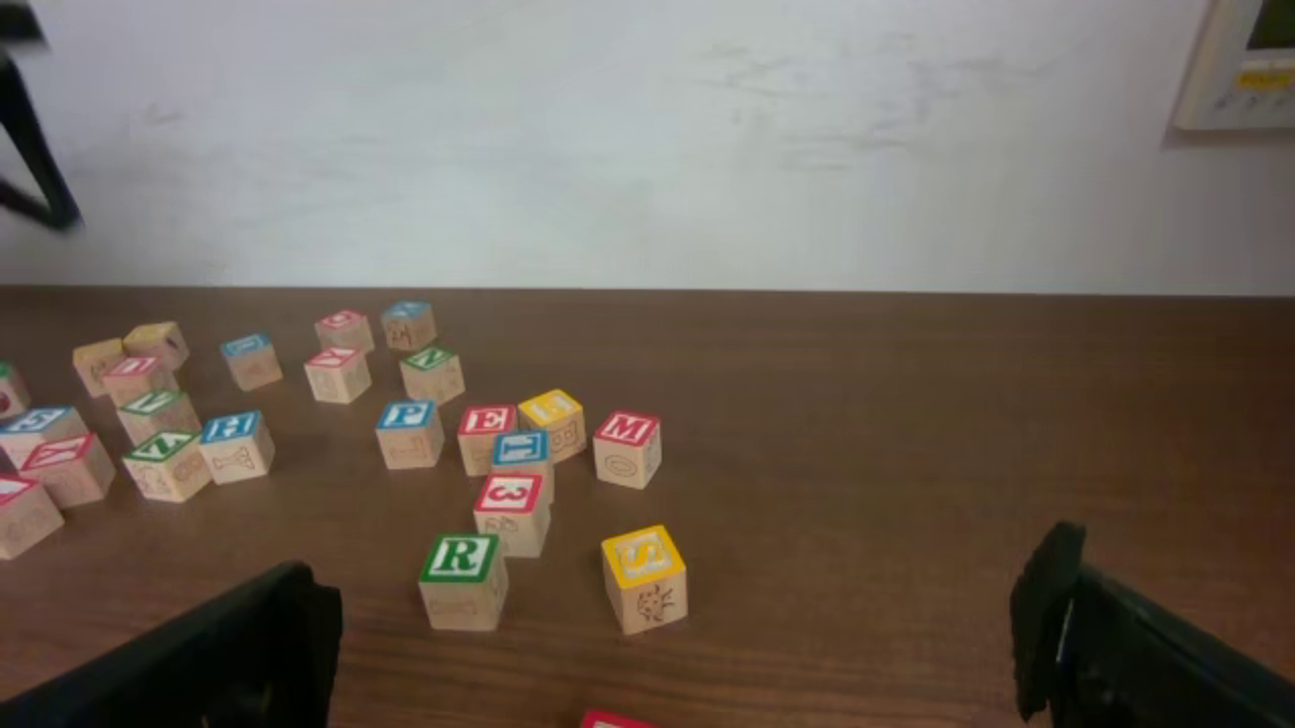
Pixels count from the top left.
closest to cam between the yellow block located at (644, 559) and the red-lettered block located at (69, 466)?
The yellow block, it seems.
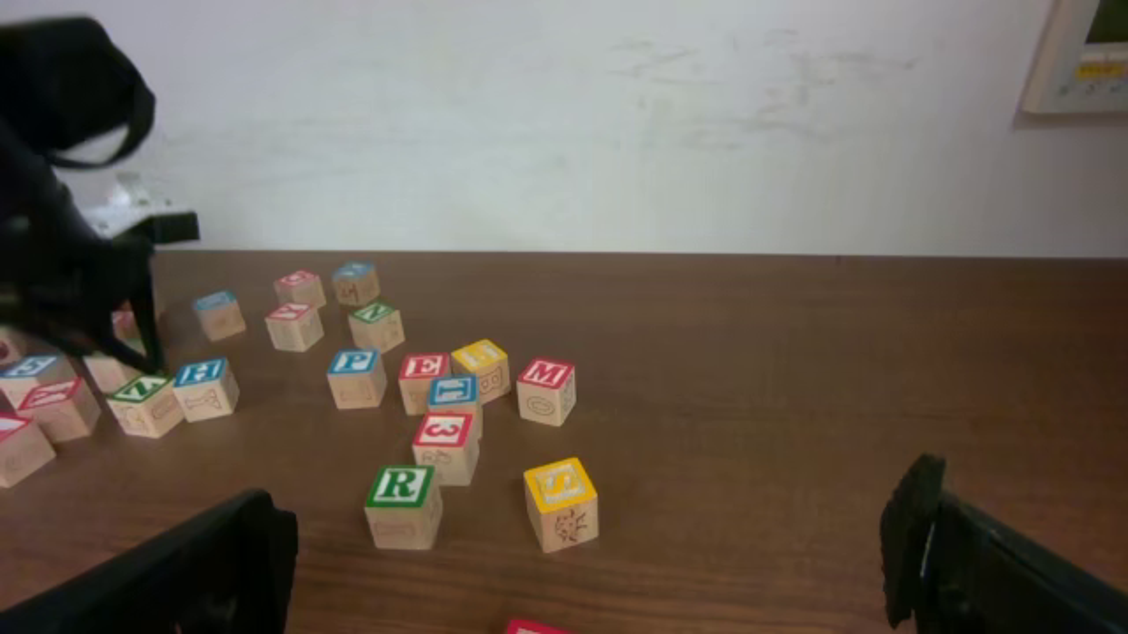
closest to cam between the yellow block located at (561, 486) and the red-lettered block located at (547, 381)?
The yellow block, it seems.
